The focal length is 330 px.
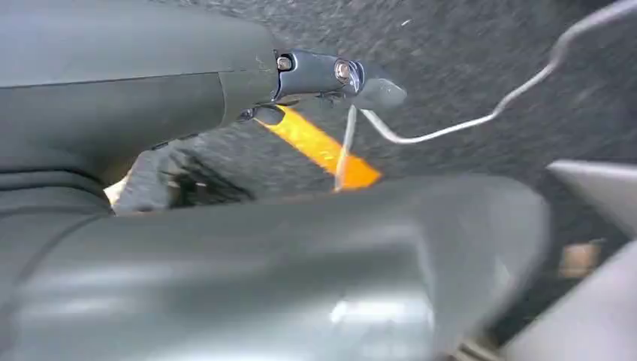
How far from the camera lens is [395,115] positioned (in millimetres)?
751
